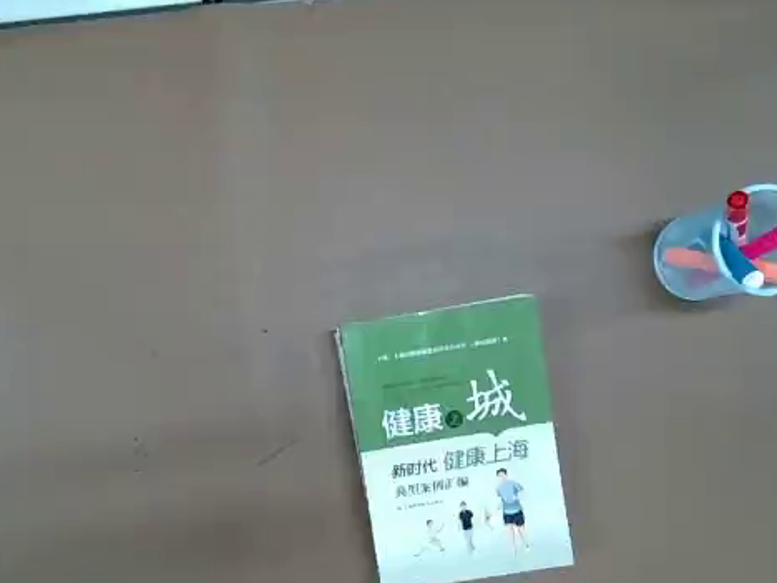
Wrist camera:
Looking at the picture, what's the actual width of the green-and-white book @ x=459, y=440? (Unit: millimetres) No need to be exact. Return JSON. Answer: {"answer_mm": 174}
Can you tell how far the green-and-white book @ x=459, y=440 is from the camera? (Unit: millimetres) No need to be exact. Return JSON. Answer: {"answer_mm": 563}
